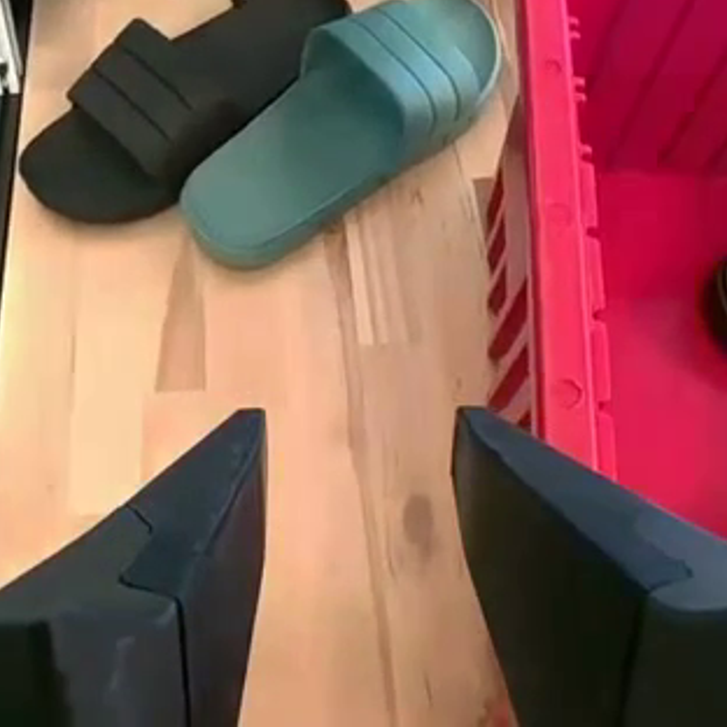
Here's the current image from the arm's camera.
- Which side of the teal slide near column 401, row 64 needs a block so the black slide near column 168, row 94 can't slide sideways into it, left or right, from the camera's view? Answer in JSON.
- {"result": "left"}
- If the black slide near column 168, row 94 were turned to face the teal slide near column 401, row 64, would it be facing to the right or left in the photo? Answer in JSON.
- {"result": "right"}
